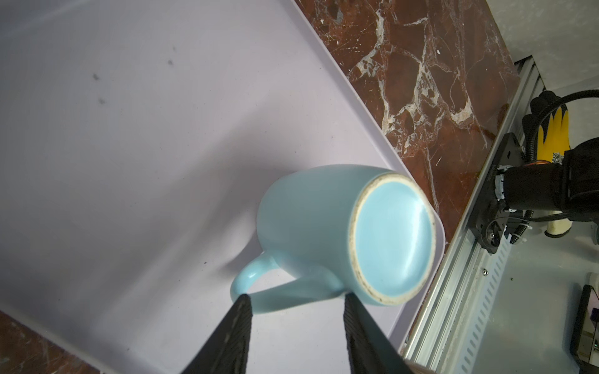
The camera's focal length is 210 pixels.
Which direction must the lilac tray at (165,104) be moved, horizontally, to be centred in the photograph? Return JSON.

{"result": "right"}

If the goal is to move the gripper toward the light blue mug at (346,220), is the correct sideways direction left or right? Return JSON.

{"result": "right"}

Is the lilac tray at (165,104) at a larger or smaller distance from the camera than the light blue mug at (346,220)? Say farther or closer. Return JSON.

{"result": "farther"}

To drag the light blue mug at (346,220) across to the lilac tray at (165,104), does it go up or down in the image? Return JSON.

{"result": "up"}

